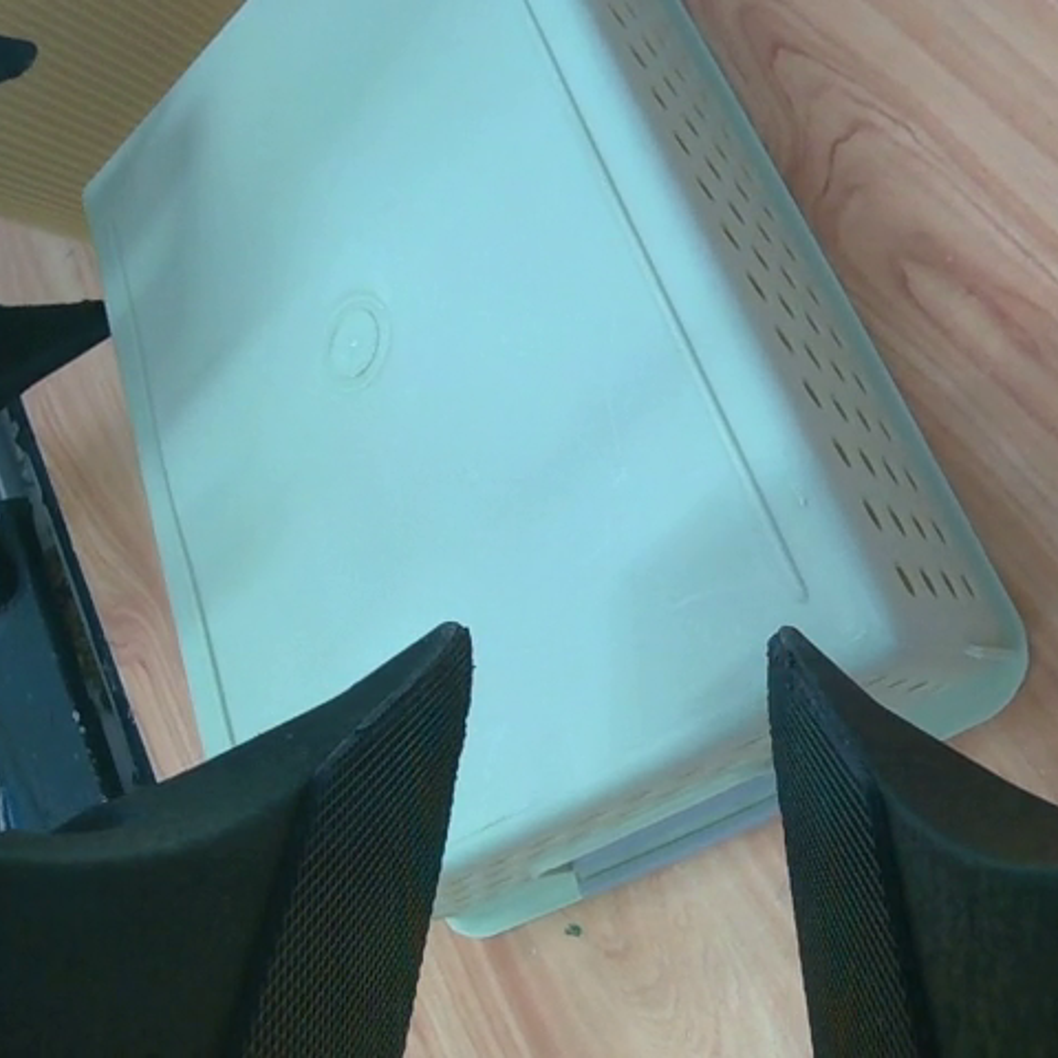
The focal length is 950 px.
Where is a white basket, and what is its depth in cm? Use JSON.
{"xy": [516, 408], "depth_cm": 21.7}
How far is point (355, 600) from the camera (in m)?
0.236
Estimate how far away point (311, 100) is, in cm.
26.9
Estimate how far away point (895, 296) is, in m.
0.262
